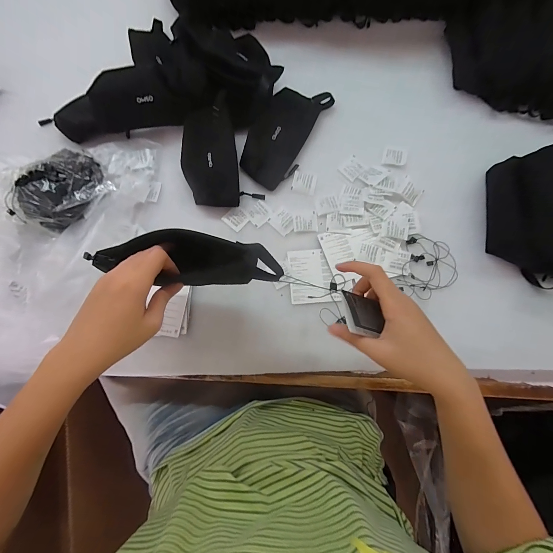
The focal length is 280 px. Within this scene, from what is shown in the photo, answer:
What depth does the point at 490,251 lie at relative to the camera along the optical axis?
1.459ft

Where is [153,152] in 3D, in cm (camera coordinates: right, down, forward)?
(-22.8, -23.0, 51.4)

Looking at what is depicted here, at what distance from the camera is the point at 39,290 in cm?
37.3

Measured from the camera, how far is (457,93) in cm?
52.5

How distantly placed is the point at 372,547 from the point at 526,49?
72.6 cm

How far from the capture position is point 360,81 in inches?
21.46

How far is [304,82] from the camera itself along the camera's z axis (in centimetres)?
53.2

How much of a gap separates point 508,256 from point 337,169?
1.002 ft

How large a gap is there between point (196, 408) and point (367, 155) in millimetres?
534

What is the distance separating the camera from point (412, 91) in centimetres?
53.8

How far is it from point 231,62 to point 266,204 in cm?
25.0

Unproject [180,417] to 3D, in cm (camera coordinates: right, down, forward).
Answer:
(-15.9, 23.3, 46.0)

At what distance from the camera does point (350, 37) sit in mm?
574

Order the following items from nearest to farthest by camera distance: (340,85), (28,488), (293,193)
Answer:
(28,488), (293,193), (340,85)

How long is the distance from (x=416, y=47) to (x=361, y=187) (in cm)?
33.0

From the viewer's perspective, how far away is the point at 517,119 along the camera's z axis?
51.1cm

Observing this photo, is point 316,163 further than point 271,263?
Yes

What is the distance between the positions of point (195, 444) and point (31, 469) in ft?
0.65

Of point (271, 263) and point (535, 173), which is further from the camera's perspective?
point (535, 173)

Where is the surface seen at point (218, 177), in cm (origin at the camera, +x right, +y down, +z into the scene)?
(-10.1, -17.3, 48.6)

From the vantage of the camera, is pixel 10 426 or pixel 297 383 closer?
pixel 10 426

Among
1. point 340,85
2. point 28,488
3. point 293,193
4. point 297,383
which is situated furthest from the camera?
point 340,85

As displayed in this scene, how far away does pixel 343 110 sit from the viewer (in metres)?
0.53
